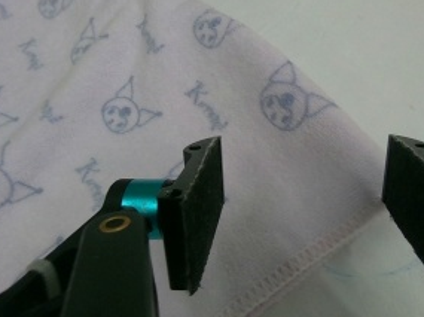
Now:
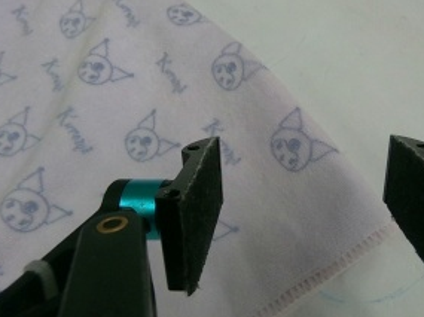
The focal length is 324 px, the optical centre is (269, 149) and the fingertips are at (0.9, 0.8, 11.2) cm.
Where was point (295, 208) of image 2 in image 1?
[291, 172]
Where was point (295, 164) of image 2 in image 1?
[289, 122]
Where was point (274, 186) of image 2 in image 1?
[266, 149]
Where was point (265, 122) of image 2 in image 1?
[253, 78]
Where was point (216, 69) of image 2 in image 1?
[197, 26]
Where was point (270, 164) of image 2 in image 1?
[260, 125]
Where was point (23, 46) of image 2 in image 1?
out of view
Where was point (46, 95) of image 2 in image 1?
[21, 74]
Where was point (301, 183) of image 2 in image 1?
[296, 143]
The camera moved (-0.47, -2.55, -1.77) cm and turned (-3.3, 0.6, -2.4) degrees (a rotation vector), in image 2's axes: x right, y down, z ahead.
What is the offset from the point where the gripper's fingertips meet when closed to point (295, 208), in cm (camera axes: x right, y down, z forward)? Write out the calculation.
Match in image 1: (291, 172)
Lens distortion: small
Corrected for the turn = (291, 172) rotated by (3.3, -0.6, 2.4) degrees = (287, 154)
Parallax in y = 154 - 208 = -54 px
Pixels from centre = 154 - 149 = 5 px
Depth = (focal length · move down - pixels from centre · move ahead) / parallax = (324 · (-2.55) - 5 · (-1.77)) / (-54) = (-826.2 - (-8.85)) / (-54) = -817.35 / (-54) = 15.1 cm
Right of the camera = (x - centre x) · depth / focal length = (295 - 269) · 15.1 / 324 = 1.2 cm
Down from the camera = (y - centre y) · depth / focal length = (208 - 149) · 15.1 / 324 = 2.7 cm
Offset = (right, down, depth) - fingertips = (1.2, 2.7, 15.1) - (0.9, 0.8, 11.2) = (0.3, 1.9, 3.9) cm
Between the fingers? no
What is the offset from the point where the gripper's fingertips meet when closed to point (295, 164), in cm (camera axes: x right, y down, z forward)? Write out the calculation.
Match in image 1: (289, 122)
Lens distortion: small
Corrected for the turn = (289, 122) rotated by (3.3, -0.6, 2.4) degrees = (287, 104)
Parallax in y = 104 - 164 = -60 px
Pixels from centre = 104 - 149 = -45 px
Depth = (focal length · move down - pixels from centre · move ahead) / parallax = (324 · (-2.55) - (-45) · (-1.77)) / (-60) = (-826.2 - 79.65) / (-60) = -905.85 / (-60) = 15.1 cm
Right of the camera = (x - centre x) · depth / focal length = (295 - 269) · 15.1 / 324 = 1.2 cm
Down from the camera = (y - centre y) · depth / focal length = (164 - 149) · 15.1 / 324 = 0.7 cm
Offset = (right, down, depth) - fingertips = (1.2, 0.7, 15.1) - (0.9, 0.8, 11.2) = (0.3, -0.1, 3.9) cm
Between the fingers? no
